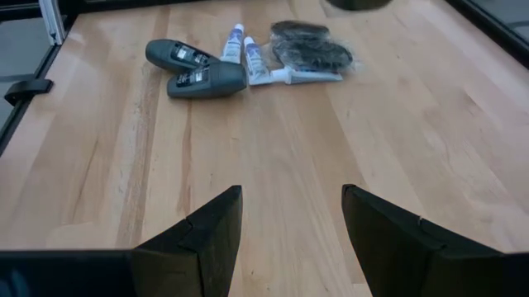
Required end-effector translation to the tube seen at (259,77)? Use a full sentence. Expressed in the hand's own frame, the displacement to the tube seen at (259,77) is 20 millimetres to the left, 19 millimetres up and 296 millimetres forward.
